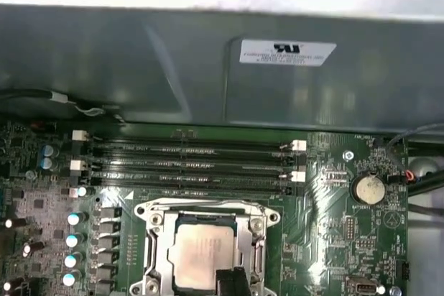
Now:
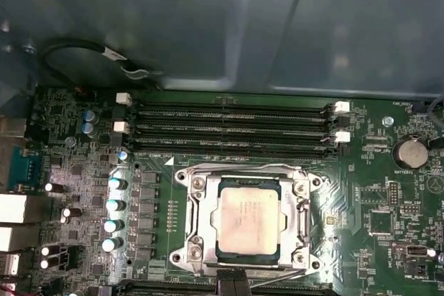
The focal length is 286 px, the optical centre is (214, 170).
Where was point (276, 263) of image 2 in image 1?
out of view
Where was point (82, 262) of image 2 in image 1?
[45, 294]
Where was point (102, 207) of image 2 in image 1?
[64, 241]
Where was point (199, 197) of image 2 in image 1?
[157, 232]
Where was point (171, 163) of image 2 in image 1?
[131, 197]
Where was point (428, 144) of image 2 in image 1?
[387, 178]
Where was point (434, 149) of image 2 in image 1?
[393, 184]
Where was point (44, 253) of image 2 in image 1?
[5, 288]
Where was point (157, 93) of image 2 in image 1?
[117, 126]
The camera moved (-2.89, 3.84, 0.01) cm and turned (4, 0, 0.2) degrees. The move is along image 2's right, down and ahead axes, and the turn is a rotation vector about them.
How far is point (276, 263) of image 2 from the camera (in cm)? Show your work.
Same point in image 1: out of view, so can't triangulate
Estimated depth ≈ 18.6 cm
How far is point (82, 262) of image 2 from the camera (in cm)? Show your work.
Same point in image 1: (45, 294)
Lens distortion: small
With the camera's turn undone = (45, 294) rotated by (-4, 0, -0.2) degrees = (40, 319)
Parallax in y = 319 - 262 = 57 px
Pixels from centre = 319 - 170 = 149 px
Depth = (focal length * move down - pixels from centre * move ahead) / parallax = (286 * 3.84 - 149 * 0.01) / 57 = (1098.24 - 1.49) / 57 = 1096.75 / 57 = 19.2 cm
